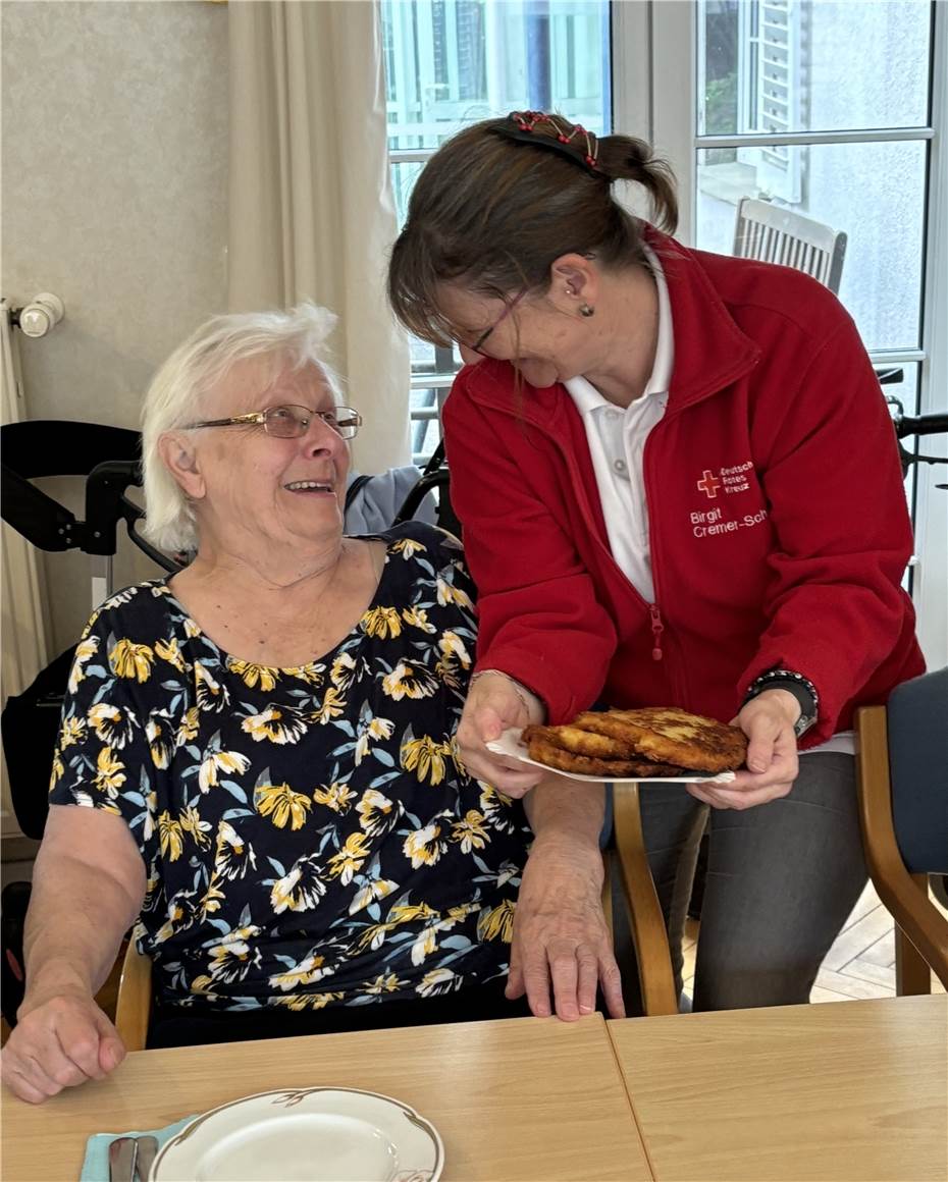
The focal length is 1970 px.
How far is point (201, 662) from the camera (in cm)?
190.3
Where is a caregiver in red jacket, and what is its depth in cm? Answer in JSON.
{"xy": [666, 517], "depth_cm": 193.9}
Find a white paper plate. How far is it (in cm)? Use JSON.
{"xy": [520, 753], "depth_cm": 175.0}
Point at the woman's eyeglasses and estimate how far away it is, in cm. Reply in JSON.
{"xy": [291, 420], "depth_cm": 198.5}
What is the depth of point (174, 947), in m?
1.856
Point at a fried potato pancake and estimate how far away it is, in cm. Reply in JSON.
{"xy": [673, 737], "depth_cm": 171.3}
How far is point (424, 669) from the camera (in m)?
1.957
